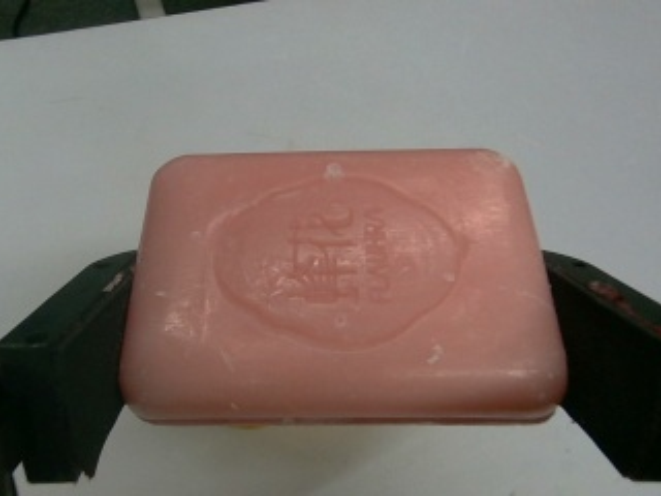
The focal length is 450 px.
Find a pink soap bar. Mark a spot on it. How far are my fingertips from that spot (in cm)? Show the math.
Where the fingertips would meet: at (327, 278), depth ≈ 11.4 cm
Pink soap bar: at (341, 292), depth ≈ 7.4 cm
Ahead = object depth − fingertip depth = 7.4 − 11.4 = -4.0 cm
Right of the fingertips ≈ -0.1 cm
Down from the fingertips ≈ 0.0 cm
Total distance = √(ahead² + right² + down²) = √((-4.0)² + (-0.1)² + 0.0²) = 4.0 cm
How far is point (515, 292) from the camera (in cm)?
7.5
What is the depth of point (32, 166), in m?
0.236
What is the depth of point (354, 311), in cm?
7.3
